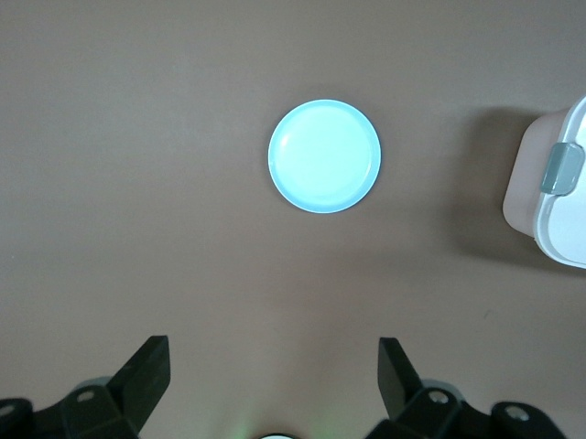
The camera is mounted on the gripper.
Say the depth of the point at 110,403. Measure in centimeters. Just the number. 10.5
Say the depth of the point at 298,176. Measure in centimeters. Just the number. 60.4
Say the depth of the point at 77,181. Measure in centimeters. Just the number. 62.8
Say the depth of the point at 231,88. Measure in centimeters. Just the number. 59.0
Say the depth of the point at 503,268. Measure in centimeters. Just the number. 63.1
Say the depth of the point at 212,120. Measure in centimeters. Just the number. 60.1
